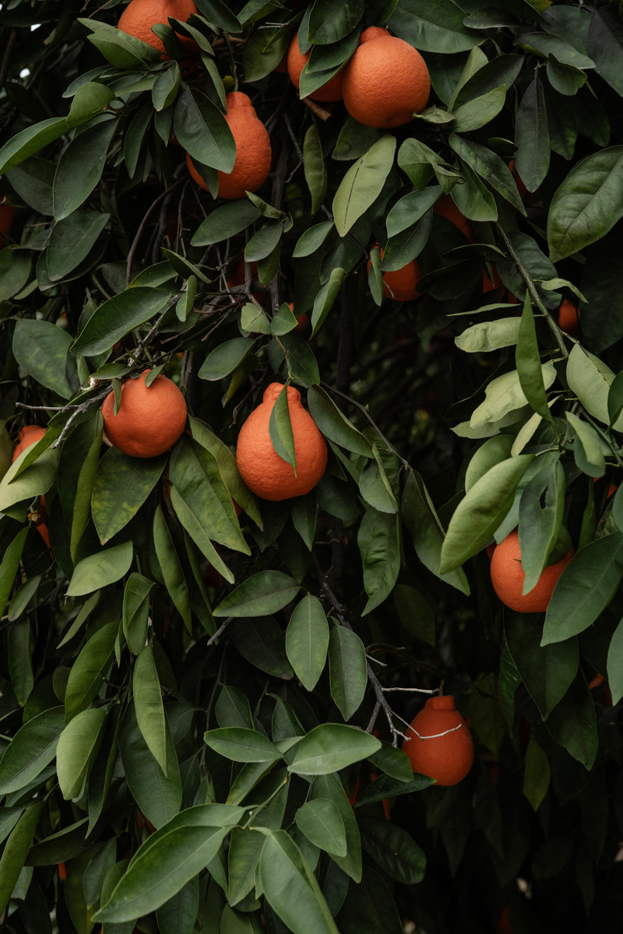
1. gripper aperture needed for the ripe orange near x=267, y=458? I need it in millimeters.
80
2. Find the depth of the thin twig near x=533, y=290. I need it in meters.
0.963
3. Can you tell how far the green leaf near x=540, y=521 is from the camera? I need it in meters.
0.813
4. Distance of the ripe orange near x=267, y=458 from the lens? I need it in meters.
0.953
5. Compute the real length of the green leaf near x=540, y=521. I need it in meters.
0.097
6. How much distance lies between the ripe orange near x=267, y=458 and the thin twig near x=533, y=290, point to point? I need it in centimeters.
27.4
